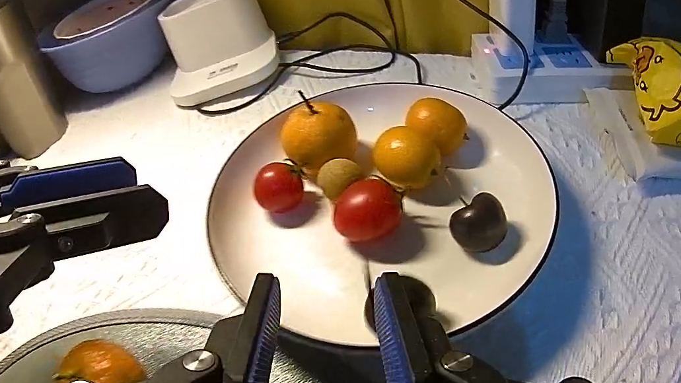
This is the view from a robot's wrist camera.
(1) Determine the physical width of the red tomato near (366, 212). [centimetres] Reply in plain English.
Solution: Width-wise, the red tomato near (366, 212) comes in at 3.3 cm.
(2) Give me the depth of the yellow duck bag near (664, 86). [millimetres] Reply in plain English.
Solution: The z-distance from the camera to the yellow duck bag near (664, 86) is 182 mm.
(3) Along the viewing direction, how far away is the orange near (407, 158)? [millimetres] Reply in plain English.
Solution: The orange near (407, 158) appears at a camera distance of 204 mm.
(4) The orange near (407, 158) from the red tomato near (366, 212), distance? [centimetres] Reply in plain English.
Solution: Taking depth into account, the orange near (407, 158) and the red tomato near (366, 212) are 3.9 cm apart.
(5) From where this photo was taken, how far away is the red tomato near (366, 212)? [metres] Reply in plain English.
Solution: From where the picture was taken, the red tomato near (366, 212) is about 0.184 m away.
